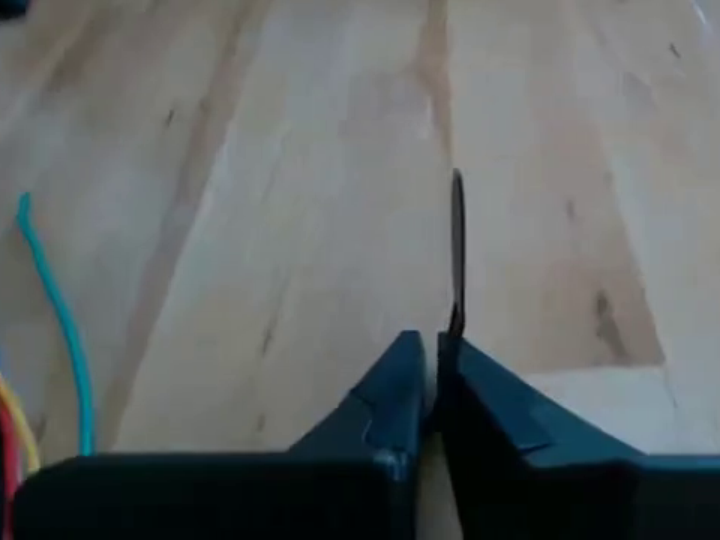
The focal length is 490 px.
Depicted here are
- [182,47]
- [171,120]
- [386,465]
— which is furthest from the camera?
[182,47]

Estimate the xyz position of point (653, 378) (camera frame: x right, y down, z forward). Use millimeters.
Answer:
(61, 23, 97)

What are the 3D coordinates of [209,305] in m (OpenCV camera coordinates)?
(-0.044, 0.010, 0.144)

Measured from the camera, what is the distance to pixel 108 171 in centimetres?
20.1

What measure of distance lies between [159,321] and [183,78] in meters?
0.14

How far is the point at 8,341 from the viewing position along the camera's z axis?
6.32 inches

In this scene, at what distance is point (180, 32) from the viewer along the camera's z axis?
0.26 m

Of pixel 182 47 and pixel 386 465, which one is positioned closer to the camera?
pixel 386 465

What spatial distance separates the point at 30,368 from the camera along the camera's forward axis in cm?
15.1

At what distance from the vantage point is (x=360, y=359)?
0.12 metres

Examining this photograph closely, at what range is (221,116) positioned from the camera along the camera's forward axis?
20.2cm

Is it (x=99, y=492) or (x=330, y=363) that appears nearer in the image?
(x=99, y=492)

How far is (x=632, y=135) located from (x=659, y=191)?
0.87 inches

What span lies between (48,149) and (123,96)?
4.1 centimetres

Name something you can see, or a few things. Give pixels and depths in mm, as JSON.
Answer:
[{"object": "thin black strip", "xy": [456, 246], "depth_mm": 130}]

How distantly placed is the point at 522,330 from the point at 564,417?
0.05 meters

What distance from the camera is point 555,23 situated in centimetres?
17.5

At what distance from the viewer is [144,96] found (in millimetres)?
230
